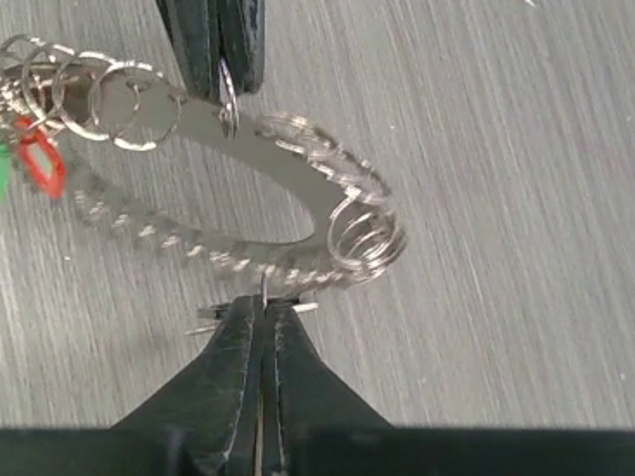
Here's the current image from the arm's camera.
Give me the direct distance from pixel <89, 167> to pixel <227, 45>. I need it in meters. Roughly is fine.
My estimate is 0.20 m.

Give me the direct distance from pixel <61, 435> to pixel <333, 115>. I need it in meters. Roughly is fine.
My estimate is 0.36 m.

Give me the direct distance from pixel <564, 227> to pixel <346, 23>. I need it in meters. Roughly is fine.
My estimate is 0.19 m.

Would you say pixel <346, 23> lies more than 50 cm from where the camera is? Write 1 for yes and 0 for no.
0

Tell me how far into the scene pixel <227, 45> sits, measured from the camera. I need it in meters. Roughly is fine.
Its depth is about 0.14 m.

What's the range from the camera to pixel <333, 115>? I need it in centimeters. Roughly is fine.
Close to 38 cm.

